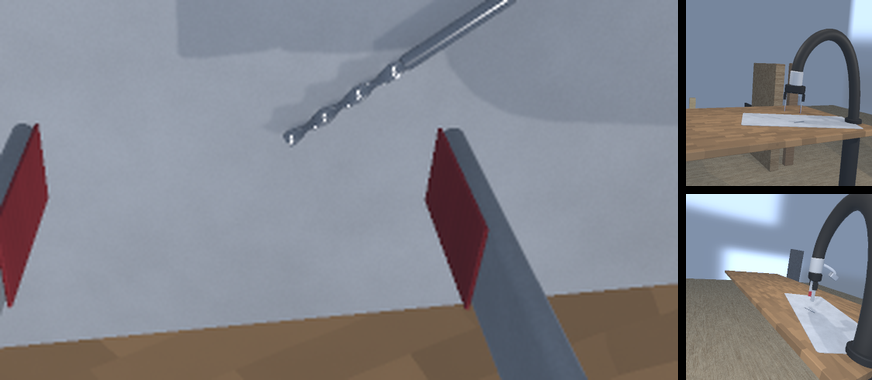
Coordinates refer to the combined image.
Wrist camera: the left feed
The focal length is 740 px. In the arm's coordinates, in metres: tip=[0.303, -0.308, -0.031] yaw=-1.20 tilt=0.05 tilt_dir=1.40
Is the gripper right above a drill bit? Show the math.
Drill bit: at (407, 60)
Where the gripper would land: (244, 49)
Offset right in the picture ≈ 0.040 m
Offset up in the picture ≈ 0.001 m
Picture right, in the arm's axes = (cos(yaw), sin(yaw)) = (cos(-1.20), sin(-1.20)) = (0.362, -0.932)
Picture up, in the arm's axes = (-sin(yaw), cos(yaw)) = (0.932, 0.362)
Move = offset right × picture right + offset up × picture up = 0.040 × (0.362, -0.932) + 0.001 × (0.932, 0.362) = (0.015, -0.037) m
Goal = tip + move = (0.303, -0.308) + (0.015, -0.037) = (0.318, -0.345) m
Length of the move = √(0.015² + (-0.037)²) = 0.040 m
Lined up (within 0.02 m)? 0.040 ≥ 0.02, so no
